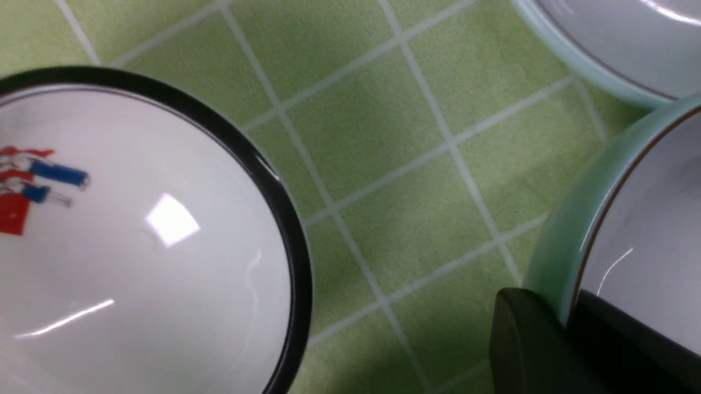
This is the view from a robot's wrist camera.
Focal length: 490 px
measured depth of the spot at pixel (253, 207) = 132 mm
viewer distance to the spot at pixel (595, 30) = 156 mm
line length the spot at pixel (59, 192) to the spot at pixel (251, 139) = 61 mm
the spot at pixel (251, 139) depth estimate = 169 mm
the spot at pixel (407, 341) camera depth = 182 mm
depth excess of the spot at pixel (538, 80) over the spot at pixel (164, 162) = 28 mm
